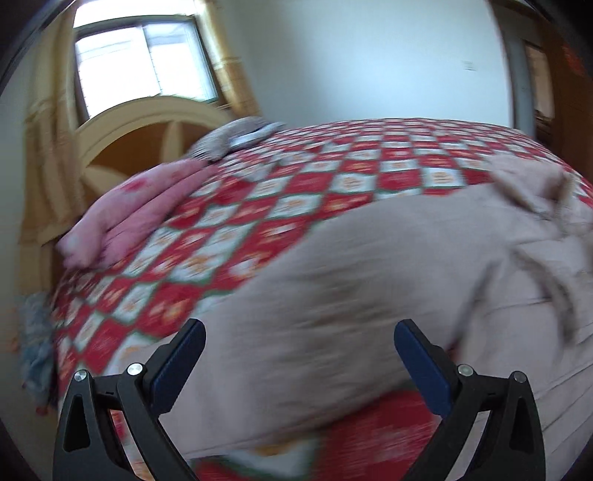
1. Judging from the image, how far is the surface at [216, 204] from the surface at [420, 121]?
107.0 centimeters.
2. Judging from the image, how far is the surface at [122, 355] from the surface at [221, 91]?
197.1 centimeters.
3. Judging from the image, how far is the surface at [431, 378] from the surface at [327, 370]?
11.1 centimeters.
